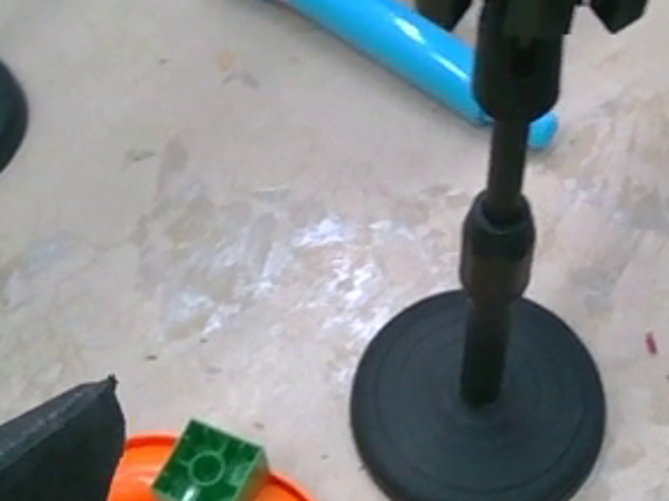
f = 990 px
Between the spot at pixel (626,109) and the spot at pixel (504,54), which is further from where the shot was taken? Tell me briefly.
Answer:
Farther: the spot at pixel (626,109)
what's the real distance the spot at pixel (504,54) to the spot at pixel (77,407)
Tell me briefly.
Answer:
About 14.2cm apart.
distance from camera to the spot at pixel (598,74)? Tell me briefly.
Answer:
About 53.0cm.
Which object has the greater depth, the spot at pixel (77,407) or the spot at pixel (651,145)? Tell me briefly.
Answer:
the spot at pixel (651,145)
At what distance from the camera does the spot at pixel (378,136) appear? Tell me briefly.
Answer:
Maybe 51.6cm.
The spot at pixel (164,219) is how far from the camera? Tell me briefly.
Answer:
49.6cm from the camera.
